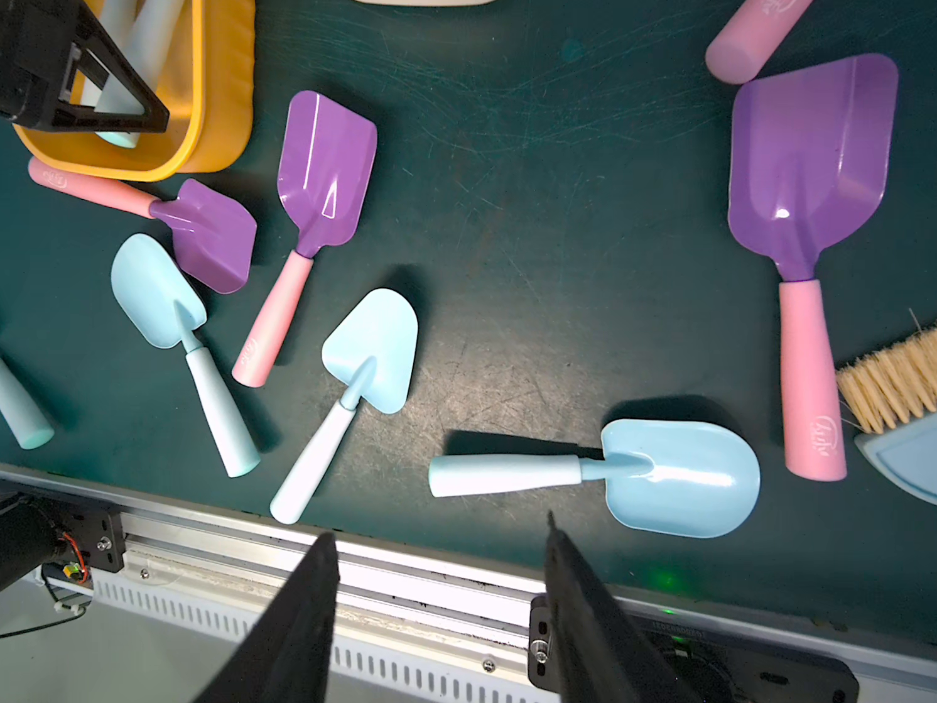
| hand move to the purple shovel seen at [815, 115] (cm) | 19.1 to the right, 8.1 up and 17.3 forward |
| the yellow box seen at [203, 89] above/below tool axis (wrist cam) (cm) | 9.3 up |
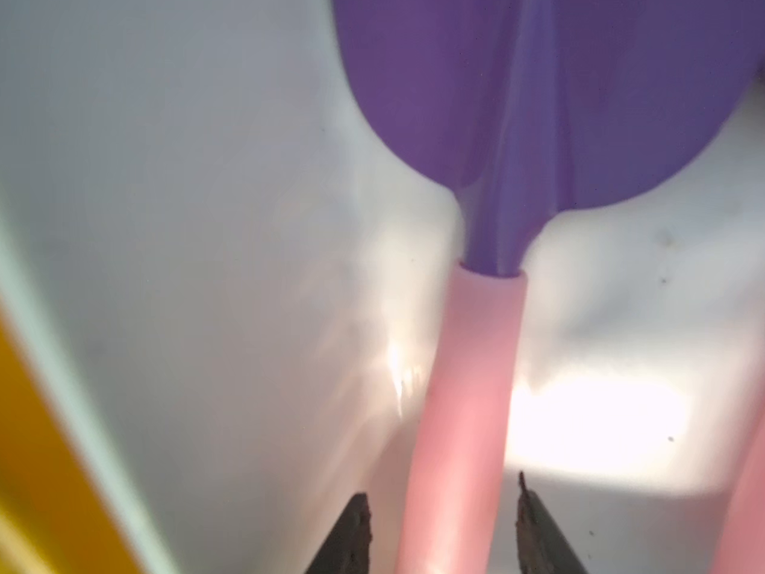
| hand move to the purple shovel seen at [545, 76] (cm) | 1.9 to the right, 8.8 up and 1.7 forward |
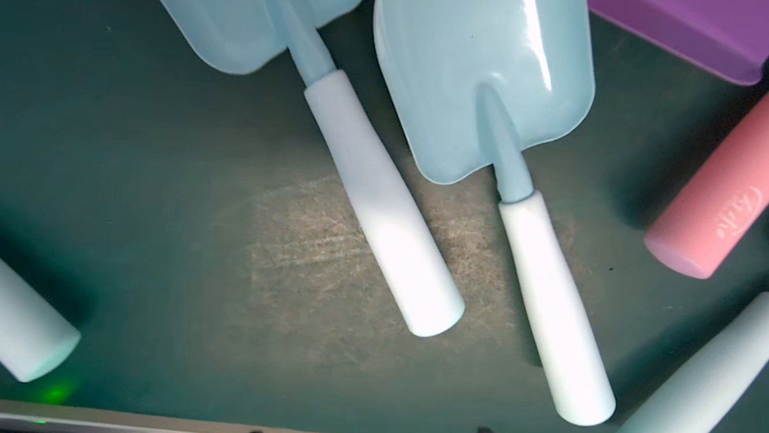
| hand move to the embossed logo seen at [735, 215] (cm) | 13.9 to the right, 1.4 up and 7.0 forward |
